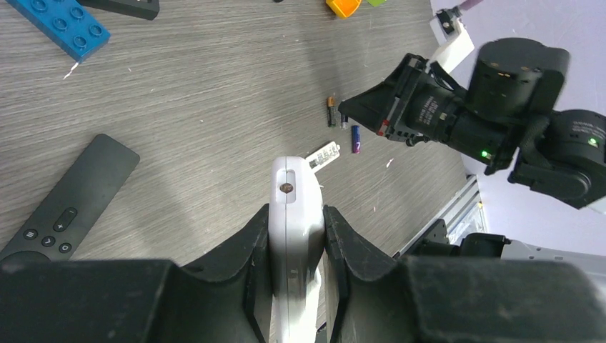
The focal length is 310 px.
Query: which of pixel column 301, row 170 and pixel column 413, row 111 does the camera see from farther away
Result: Pixel column 413, row 111
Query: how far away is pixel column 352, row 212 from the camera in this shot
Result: ~0.469 m
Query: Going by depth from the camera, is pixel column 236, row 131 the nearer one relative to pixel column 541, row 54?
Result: No
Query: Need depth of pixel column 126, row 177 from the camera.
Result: ~0.264 m
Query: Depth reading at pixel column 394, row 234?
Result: ~0.535 m
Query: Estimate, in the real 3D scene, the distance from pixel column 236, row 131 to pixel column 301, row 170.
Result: ~0.240 m
